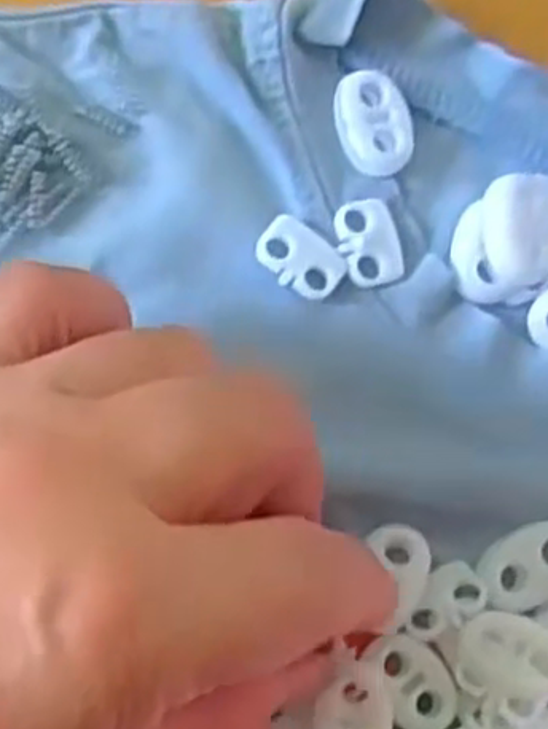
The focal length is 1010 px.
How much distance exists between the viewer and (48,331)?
0.17 metres

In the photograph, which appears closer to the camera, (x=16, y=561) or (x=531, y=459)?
(x=16, y=561)

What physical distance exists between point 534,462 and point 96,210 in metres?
0.11

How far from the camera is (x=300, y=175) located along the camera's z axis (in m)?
0.22

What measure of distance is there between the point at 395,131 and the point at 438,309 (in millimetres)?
38

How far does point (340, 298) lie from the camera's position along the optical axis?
0.707 feet

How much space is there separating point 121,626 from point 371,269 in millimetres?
109

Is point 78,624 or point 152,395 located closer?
point 78,624

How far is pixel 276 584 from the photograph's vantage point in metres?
0.15

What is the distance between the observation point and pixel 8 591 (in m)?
0.13

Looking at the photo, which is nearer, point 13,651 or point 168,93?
point 13,651

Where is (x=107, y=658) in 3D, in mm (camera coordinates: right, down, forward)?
(-22, 39, 130)

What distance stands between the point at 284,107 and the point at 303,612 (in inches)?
4.36

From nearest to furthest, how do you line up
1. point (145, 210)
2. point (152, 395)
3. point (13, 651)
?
point (13, 651)
point (152, 395)
point (145, 210)

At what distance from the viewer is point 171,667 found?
0.450 feet

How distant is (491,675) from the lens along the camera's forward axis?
201mm

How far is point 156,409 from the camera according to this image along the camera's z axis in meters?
0.15

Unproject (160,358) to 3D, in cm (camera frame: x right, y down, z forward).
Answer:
(-1.9, -0.1, 16.7)

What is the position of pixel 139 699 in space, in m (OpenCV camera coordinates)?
(-0.019, 0.046, 0.136)

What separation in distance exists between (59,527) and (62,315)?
5.2cm

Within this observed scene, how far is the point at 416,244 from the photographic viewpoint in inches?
8.72

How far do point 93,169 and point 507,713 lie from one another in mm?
138

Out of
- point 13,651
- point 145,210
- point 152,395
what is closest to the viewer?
point 13,651
